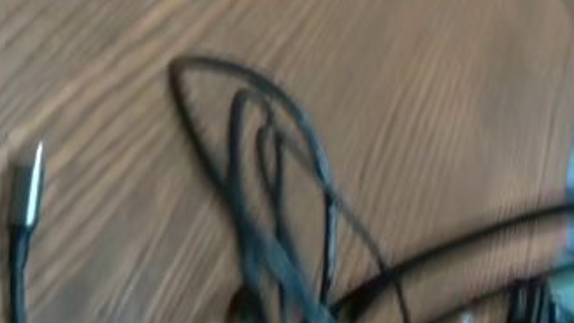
camera to the silver-tipped plug at (28, 183) distance pls
A: 37 cm
B: 65 cm
C: 12 cm
D: 21 cm
Answer: D
Which is the far one, the spot at pixel (48, 27) or the spot at pixel (464, 44)?
A: the spot at pixel (48, 27)
B: the spot at pixel (464, 44)
Answer: B
What's the as-the-crow-flies distance from the spot at pixel (495, 6) to the silver-tipped plug at (28, 183)?
A: 162 cm
B: 90 cm
C: 50 cm
Answer: C
what's the real distance the spot at pixel (283, 313) to the spot at pixel (234, 301)
A: 3 cm
B: 2 cm
Answer: A
